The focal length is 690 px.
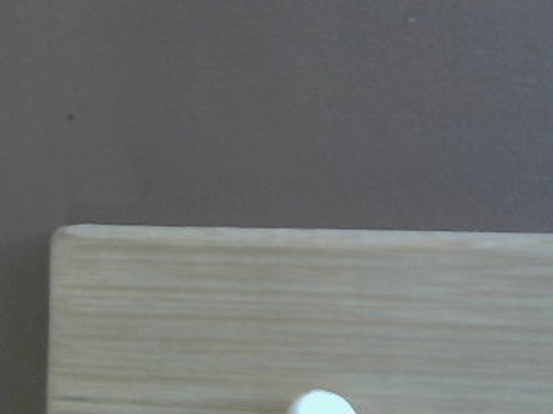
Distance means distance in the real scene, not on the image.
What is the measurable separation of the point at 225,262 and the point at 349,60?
62 mm

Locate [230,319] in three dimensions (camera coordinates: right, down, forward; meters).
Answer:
(-0.011, 0.027, 0.164)

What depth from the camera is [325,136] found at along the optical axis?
17.9 cm

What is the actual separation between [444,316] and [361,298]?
0.019 meters

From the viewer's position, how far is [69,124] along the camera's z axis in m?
0.188

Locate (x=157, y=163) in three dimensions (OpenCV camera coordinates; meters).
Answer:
(-0.032, -0.012, 0.185)

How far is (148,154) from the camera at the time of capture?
185 millimetres

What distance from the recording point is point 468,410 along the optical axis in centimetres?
15.8

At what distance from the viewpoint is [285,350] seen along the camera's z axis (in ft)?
0.534

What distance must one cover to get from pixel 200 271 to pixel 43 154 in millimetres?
59

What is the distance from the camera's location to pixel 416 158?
0.176 meters

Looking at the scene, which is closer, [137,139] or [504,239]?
[504,239]

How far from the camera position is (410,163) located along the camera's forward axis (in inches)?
6.95

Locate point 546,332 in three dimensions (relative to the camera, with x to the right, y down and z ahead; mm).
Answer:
(60, 28, 156)

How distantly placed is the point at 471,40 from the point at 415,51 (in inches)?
0.57

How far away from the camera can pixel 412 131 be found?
0.579 ft

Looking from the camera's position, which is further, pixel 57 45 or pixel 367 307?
pixel 57 45

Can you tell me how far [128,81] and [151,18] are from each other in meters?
0.018

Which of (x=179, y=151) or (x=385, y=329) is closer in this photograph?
(x=385, y=329)

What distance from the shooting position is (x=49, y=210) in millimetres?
188

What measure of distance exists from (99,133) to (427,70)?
89 mm
